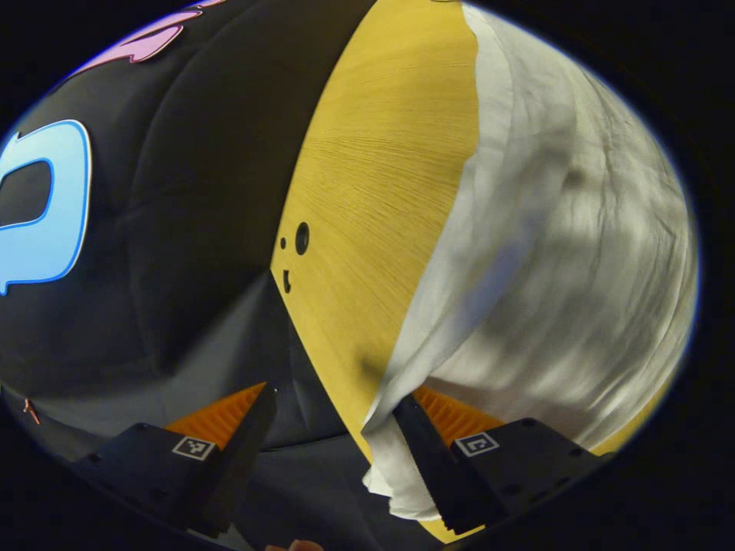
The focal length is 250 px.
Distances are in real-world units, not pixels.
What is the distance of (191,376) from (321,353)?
36.0 cm

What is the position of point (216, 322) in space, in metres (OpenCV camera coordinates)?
(-0.327, 0.118, 0.452)

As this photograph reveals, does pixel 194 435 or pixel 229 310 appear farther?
pixel 229 310

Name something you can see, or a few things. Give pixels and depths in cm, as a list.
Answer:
- yellow wood-grain counter (377, 190): 22.4 cm

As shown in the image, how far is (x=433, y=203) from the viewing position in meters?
0.171

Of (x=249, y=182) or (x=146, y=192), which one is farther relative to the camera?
(x=249, y=182)

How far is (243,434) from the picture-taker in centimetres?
7.2

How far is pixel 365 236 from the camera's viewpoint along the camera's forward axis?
240mm

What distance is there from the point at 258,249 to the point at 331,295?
0.837ft

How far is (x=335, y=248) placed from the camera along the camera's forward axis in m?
0.288

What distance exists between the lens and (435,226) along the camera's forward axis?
6.73 inches

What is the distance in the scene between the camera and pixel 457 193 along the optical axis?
0.497ft

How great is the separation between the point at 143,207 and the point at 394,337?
0.396m

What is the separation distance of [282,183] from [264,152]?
0.261 ft

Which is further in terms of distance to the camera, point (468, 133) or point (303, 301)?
point (303, 301)

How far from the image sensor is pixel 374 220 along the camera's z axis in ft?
0.750

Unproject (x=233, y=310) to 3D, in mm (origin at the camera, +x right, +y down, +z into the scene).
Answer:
(-294, 88, 477)

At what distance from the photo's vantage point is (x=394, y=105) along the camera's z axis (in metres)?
0.193
